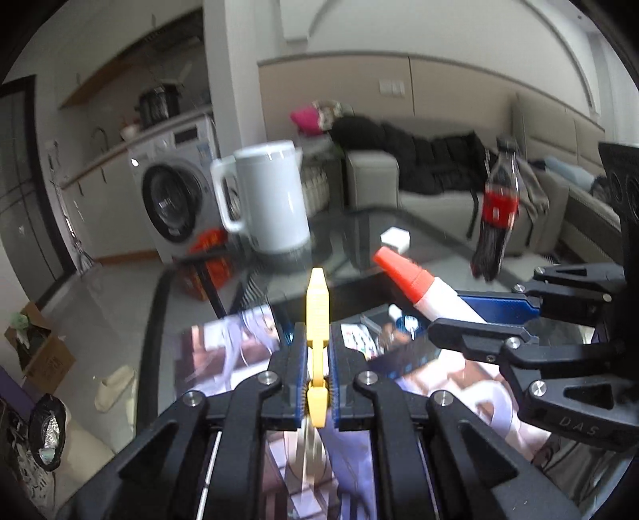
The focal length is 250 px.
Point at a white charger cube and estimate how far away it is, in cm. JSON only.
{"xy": [398, 239], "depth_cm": 48.6}
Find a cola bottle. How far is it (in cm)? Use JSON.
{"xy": [500, 195], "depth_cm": 28.5}
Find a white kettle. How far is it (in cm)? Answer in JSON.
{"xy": [274, 221], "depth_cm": 50.8}
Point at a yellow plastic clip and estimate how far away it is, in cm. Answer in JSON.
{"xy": [318, 325], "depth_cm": 11.2}
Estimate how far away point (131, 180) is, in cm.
121.1
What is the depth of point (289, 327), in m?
0.303
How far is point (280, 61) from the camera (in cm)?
121.2
